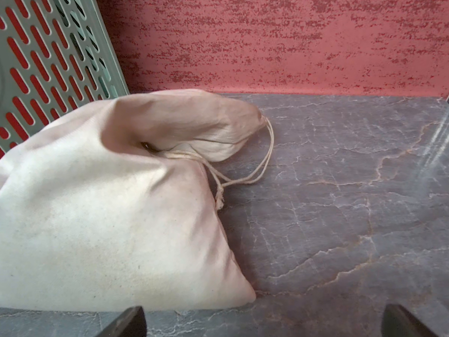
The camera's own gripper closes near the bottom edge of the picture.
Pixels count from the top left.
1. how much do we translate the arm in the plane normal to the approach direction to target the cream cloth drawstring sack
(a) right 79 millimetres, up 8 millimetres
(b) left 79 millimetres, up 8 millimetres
(b)
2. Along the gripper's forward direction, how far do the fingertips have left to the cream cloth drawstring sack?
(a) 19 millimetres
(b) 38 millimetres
(b)
